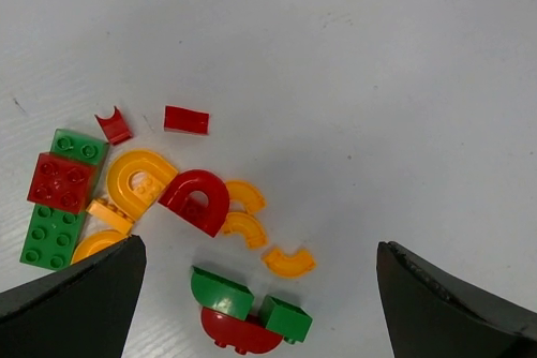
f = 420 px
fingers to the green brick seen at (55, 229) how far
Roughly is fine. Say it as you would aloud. twenty centimetres
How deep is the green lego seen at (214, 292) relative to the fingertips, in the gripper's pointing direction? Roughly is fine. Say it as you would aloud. five centimetres
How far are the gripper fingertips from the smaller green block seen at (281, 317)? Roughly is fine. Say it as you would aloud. seventeen centimetres
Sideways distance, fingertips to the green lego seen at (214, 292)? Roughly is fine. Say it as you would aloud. left four centimetres
